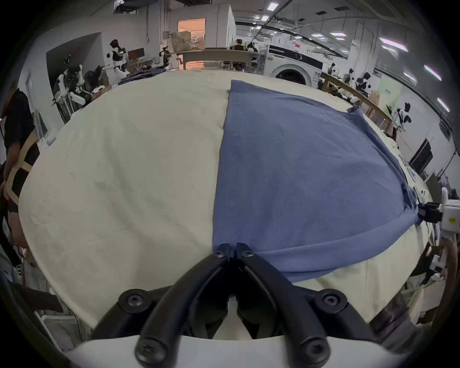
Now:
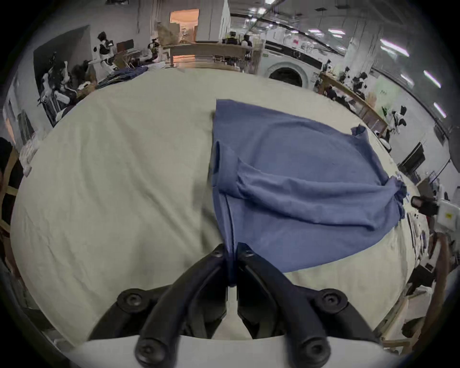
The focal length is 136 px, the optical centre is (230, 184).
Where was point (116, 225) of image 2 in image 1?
[152, 140]
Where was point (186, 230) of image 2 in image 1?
[212, 137]
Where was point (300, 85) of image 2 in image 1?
[304, 84]
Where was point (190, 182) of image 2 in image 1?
[215, 117]
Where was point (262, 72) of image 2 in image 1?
[268, 73]
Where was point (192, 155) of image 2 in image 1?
[215, 107]
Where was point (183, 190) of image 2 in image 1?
[210, 121]
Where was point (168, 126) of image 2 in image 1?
[195, 96]
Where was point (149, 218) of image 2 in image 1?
[182, 133]
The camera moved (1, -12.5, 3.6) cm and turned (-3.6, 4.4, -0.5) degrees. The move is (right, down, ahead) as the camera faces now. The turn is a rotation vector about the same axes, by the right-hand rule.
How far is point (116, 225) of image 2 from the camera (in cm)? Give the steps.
Same point in image 1: (152, 140)
Lens distortion: too large to triangulate
Depth by eye ~ 12.2 cm
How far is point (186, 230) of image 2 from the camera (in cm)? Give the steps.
Same point in image 1: (212, 137)
Lens distortion: small
Without the rotation = (212, 137) rotated by (3.6, -4.4, 0.5) degrees = (201, 126)
Parallax in y = 126 - 230 = -104 px
Pixels from centre = 126 - 184 = -58 px
Depth = (focal length * move down - pixels from centre * move ahead) / parallax = (136 * (-12.5) - (-58) * 3.6) / (-104) = (-1700 - (-208.8)) / (-104) = -1491.2 / (-104) = 14.3 cm
